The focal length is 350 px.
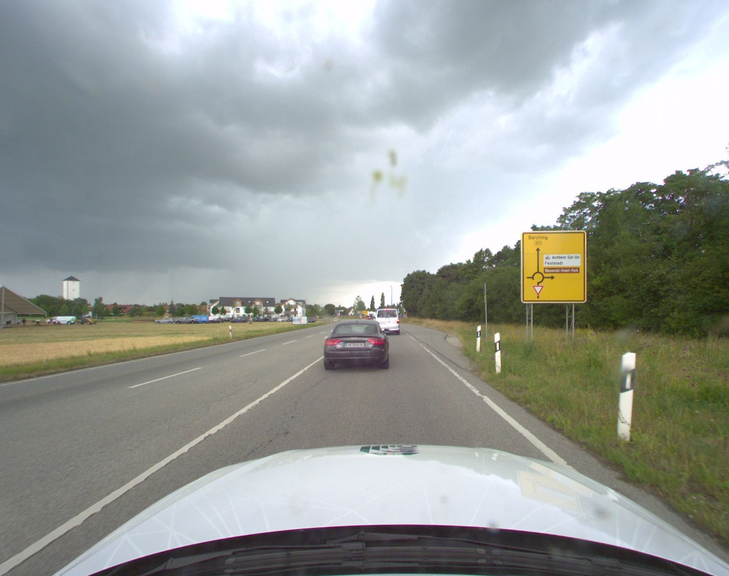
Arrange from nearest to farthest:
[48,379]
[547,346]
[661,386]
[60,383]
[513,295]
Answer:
[661,386] → [60,383] → [48,379] → [547,346] → [513,295]

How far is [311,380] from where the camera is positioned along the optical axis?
27.2ft

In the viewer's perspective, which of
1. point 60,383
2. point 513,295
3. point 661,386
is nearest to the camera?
point 661,386

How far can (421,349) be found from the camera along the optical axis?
14.6 m

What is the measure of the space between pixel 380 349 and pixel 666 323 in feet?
47.3

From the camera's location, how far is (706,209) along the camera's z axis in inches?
619

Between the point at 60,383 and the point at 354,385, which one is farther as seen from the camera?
the point at 60,383

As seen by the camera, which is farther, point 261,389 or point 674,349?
point 674,349

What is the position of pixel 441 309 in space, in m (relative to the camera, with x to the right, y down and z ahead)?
(12.37, 3.43, 54.66)

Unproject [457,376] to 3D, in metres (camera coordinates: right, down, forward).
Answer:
(2.26, 2.10, 8.15)

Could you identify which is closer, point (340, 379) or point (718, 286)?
point (340, 379)

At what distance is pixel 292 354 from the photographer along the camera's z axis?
13.9 m

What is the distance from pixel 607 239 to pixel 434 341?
13.6 m

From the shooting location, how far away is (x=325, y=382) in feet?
25.8

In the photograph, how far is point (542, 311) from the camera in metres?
26.2

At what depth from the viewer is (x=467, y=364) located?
10004 millimetres

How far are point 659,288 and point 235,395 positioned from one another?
63.1 feet

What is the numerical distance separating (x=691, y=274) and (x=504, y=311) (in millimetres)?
18927

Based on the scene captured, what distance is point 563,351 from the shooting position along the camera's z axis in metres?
10.9

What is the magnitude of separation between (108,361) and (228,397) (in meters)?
9.37

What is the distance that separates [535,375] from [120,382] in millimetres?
9990

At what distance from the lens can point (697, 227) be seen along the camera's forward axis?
16.9m

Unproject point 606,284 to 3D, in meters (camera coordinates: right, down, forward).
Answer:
(15.01, -0.18, 20.80)
